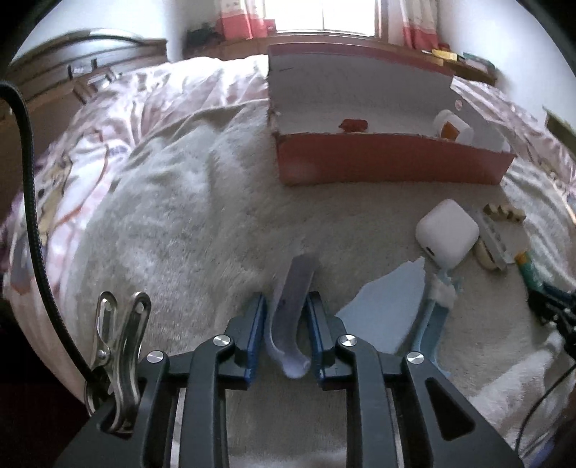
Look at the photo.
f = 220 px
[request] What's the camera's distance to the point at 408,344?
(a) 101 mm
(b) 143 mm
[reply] a
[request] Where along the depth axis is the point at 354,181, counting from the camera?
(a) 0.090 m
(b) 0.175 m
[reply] b
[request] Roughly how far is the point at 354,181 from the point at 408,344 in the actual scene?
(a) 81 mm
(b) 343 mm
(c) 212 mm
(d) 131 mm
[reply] d
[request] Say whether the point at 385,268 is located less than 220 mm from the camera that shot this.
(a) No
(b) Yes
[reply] b
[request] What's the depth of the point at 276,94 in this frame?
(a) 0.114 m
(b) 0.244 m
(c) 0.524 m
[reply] b
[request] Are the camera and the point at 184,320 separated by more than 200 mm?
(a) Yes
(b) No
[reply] b
